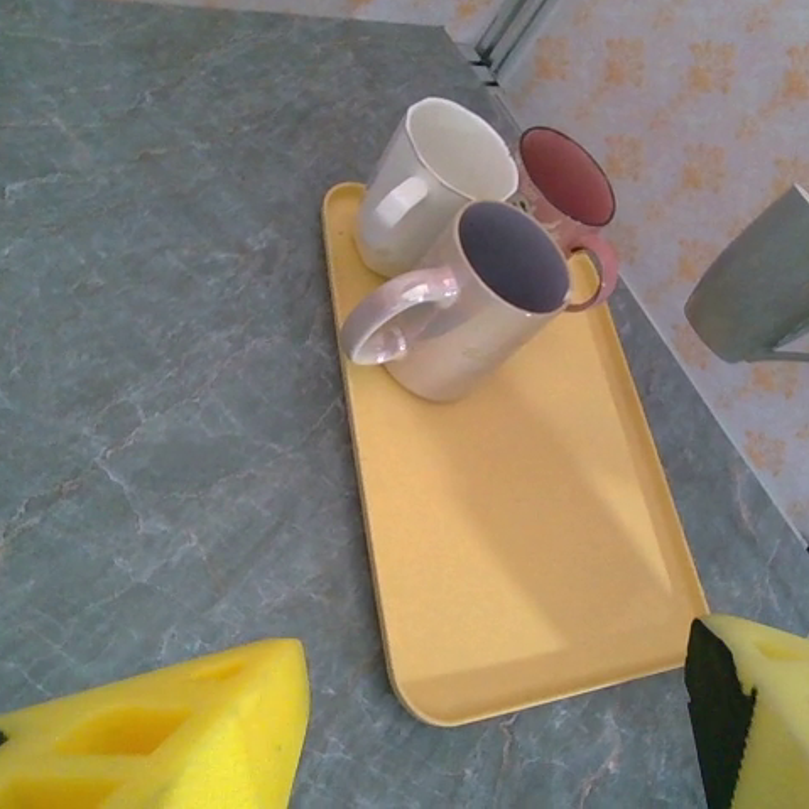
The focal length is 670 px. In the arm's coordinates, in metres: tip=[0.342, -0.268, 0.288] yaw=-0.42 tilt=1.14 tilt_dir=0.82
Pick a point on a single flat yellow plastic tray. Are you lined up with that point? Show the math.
Single flat yellow plastic tray: at (510, 537)
Where the gripper would land if it went straight down: (138, 779)
Offset right in the picture ≈ 0.192 m
Offset up in the picture ≈ 0.151 m
Picture right, in the arm's axes = (cos(yaw), sin(yaw)) = (cos(-0.42), sin(-0.42)) = (0.913, -0.408)
Picture up, in the arm's axes = (-sin(yaw), cos(yaw)) = (0.408, 0.913)
Move = offset right × picture right + offset up × picture up = 0.192 × (0.913, -0.408) + 0.151 × (0.408, 0.913) = (0.237, 0.060) m
New position = tip + move = (0.342, -0.268) + (0.237, 0.060) = (0.579, -0.208) m
Length of the move = √(0.237² + 0.060²) = 0.244 m
Lined up (within 0.02 m)? 0.244 ≥ 0.02, so no
